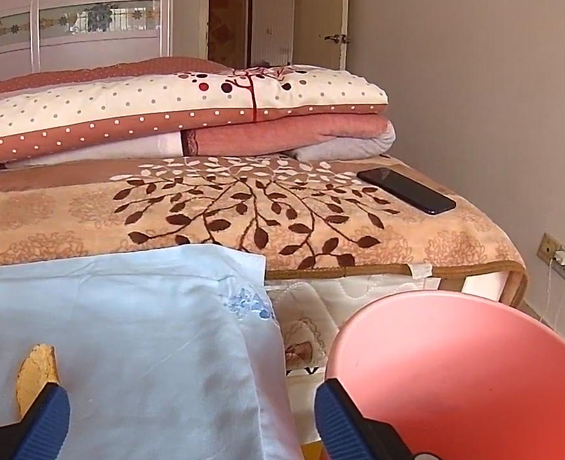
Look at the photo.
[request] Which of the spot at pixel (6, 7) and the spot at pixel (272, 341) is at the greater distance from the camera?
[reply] The spot at pixel (6, 7)
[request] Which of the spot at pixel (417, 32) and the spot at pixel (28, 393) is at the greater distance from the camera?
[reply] The spot at pixel (417, 32)
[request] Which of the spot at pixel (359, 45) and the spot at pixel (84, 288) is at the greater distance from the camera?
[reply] The spot at pixel (359, 45)
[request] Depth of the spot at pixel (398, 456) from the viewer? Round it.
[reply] 8 centimetres
